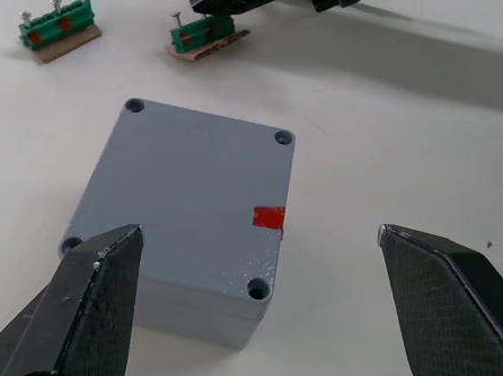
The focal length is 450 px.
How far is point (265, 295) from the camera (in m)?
0.14
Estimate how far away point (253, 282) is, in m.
0.15
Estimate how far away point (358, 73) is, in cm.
28.9
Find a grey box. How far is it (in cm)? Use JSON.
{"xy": [193, 176], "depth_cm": 16.5}
